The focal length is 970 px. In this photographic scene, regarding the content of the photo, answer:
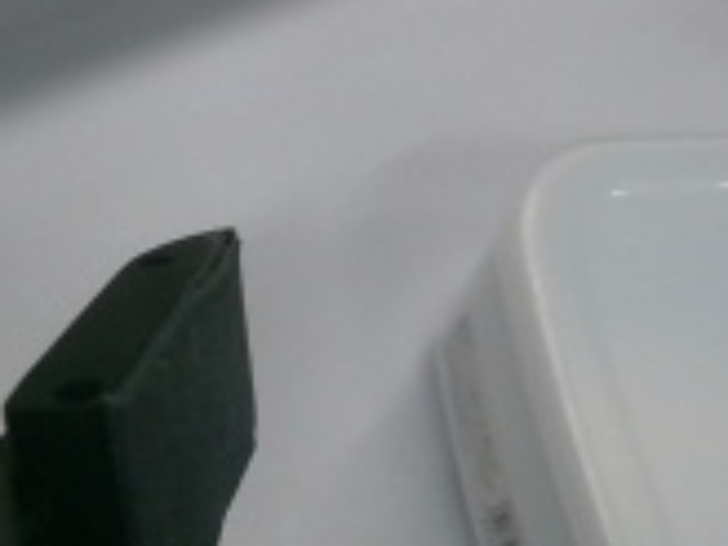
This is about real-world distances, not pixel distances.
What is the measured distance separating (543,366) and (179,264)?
3.41 inches

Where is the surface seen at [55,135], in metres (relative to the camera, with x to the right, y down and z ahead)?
(-0.072, -0.032, 0.238)

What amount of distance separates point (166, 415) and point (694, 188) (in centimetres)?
14.4

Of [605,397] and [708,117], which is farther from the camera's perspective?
[708,117]

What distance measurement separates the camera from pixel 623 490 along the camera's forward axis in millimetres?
158

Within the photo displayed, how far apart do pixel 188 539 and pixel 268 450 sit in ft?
0.421

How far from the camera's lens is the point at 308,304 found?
0.234 metres

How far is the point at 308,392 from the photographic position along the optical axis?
22.3 centimetres

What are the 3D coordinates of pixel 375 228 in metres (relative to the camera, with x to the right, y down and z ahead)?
(0.003, -0.011, 0.249)

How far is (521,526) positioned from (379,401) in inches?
2.15

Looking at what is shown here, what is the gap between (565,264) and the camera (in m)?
0.177

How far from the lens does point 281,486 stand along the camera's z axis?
210 mm

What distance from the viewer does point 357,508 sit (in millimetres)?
212

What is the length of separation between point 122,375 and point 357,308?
16.0 cm

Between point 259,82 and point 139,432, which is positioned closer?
point 139,432

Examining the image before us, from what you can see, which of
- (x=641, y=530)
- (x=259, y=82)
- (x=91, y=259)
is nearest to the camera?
(x=641, y=530)

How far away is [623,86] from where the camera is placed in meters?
0.298

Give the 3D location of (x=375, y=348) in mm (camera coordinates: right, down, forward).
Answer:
(3, 18, 233)

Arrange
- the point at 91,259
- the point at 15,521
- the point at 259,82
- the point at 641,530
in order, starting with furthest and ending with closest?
the point at 259,82 → the point at 91,259 → the point at 641,530 → the point at 15,521

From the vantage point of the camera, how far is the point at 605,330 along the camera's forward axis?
17.2cm

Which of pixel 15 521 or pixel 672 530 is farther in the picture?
pixel 672 530

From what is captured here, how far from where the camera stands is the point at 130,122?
0.245 metres
